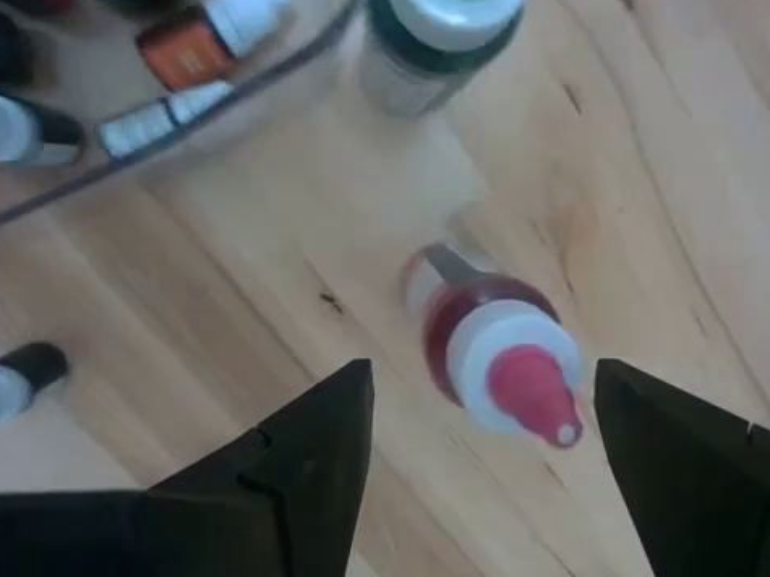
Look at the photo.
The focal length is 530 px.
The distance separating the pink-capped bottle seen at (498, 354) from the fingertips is 0.6 centimetres.
